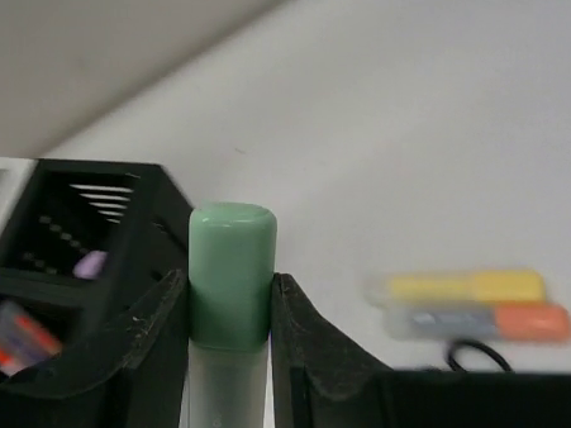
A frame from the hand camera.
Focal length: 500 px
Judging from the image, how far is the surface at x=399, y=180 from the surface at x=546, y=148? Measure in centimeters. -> 11.4 cm
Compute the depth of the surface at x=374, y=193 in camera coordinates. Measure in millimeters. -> 420 mm
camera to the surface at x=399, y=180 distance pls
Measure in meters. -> 0.421 m
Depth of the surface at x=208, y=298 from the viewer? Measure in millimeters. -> 131 mm
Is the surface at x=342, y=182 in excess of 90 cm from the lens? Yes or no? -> no
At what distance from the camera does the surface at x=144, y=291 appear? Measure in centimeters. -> 32.0 cm
